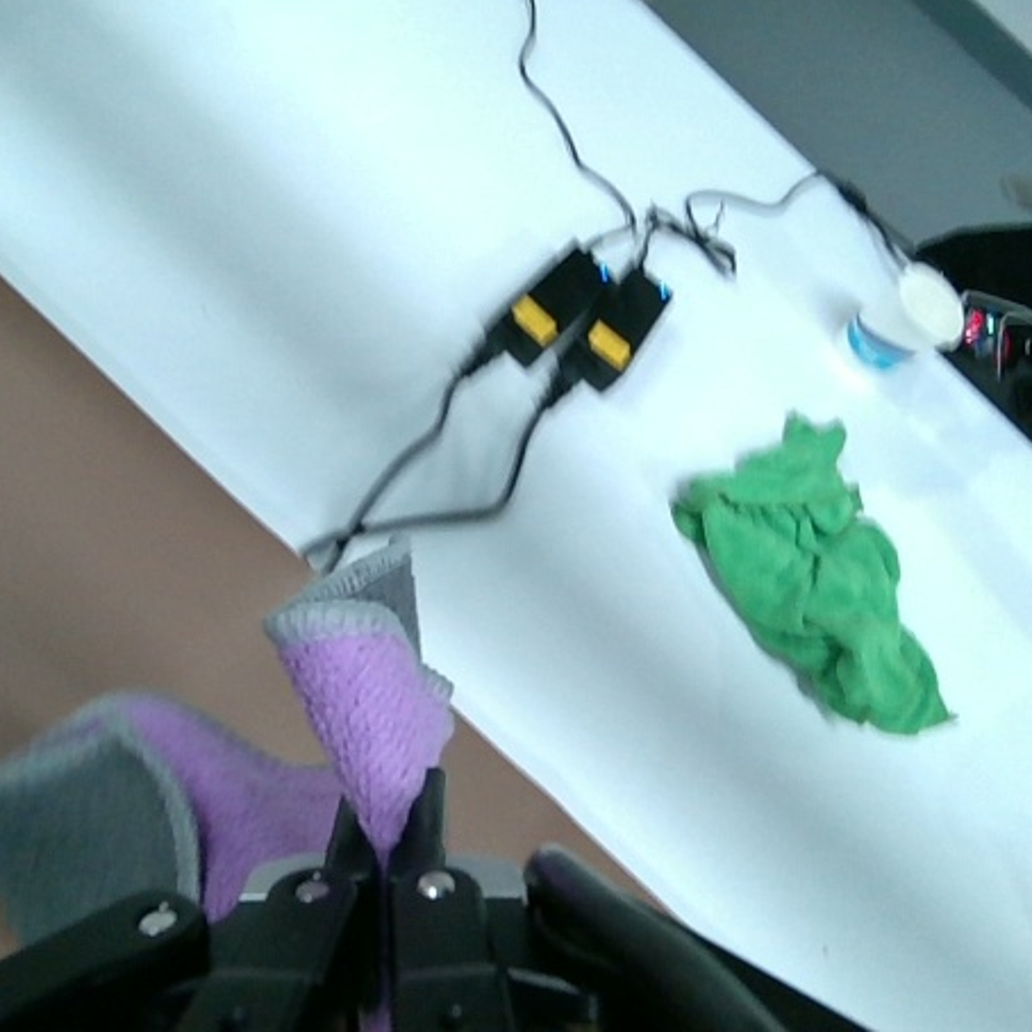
approx. length of the towel seen at <803, 567>: 20 cm.
camera range to the towel seen at <803, 567>: 60 cm.
